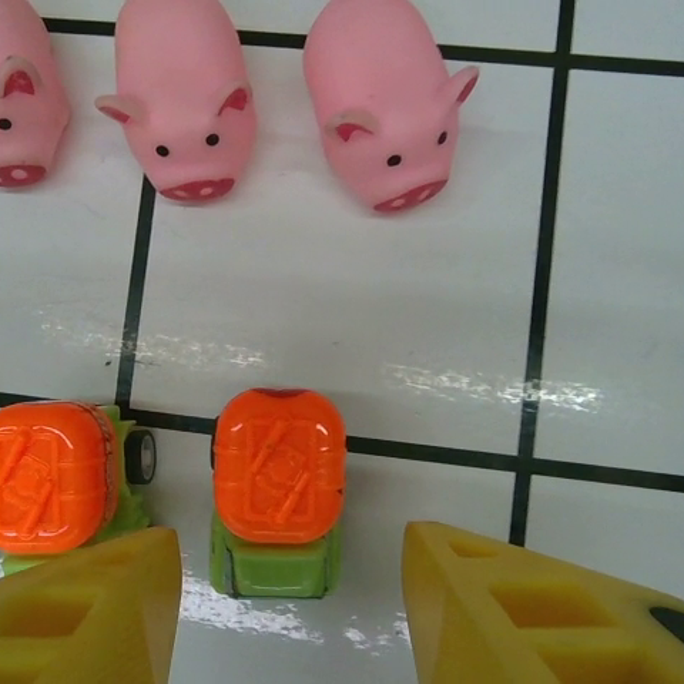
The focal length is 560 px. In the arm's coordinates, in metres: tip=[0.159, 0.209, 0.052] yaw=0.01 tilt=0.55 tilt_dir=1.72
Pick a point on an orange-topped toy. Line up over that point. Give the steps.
Orange-topped toy: at (280, 452)
Spot straight below the gripper: (294, 538)
Error right in the image ~ -0.002 m
Error up in the image ~ 0.016 m
Image right, in the arm's axes = (cos(yaw), sin(yaw)) = (cos(0.01), sin(0.01)) = (1.000, 0.010)
Image up, in the arm's axes = (-sin(yaw), cos(yaw)) = (-0.010, 1.000)
Move = error right * image right + error up * image up = -0.002 * (1.000, 0.010) + 0.016 * (-0.010, 1.000) = (-0.002, 0.016) m
Target = tip + move = (0.159, 0.209) + (-0.002, 0.016) = (0.157, 0.225) m
Length of the move = sqrt((-0.002)**2 + 0.016**2) = 0.016 m
Lined up to begin with (within 0.02 m)? 0.016 < 0.02, so yes
